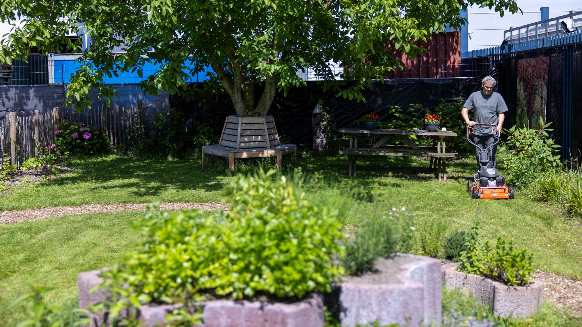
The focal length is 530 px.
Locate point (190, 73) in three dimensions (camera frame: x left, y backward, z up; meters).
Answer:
(2.38, -12.62, 2.14)

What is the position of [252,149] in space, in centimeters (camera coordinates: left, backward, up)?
(77, -1062, 28)

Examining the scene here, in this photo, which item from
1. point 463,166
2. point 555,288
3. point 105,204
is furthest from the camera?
point 463,166

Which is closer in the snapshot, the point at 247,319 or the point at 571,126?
the point at 247,319

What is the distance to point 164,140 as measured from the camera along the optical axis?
12570 millimetres

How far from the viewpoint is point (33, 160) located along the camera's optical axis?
420 inches

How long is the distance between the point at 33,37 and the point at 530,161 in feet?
27.0

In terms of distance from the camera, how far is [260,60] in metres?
8.20

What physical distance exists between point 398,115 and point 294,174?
29.8ft

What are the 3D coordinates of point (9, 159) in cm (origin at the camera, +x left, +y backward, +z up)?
(526, -998, 8)

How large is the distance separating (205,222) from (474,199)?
5645mm

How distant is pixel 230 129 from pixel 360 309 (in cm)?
830

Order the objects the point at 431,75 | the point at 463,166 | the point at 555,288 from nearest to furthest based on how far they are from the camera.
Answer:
the point at 555,288 → the point at 463,166 → the point at 431,75

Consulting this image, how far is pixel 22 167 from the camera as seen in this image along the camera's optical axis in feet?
34.3

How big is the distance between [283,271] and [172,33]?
639 centimetres

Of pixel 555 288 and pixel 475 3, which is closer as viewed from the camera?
pixel 555 288

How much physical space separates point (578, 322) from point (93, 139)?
11202 mm

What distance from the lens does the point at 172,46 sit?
918 cm

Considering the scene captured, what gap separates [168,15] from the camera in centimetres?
747

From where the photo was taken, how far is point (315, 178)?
14.4 ft

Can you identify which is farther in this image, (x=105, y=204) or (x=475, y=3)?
(x=475, y=3)

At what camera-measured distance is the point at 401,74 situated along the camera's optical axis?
1622 cm

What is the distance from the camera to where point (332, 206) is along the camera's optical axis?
12.1 ft
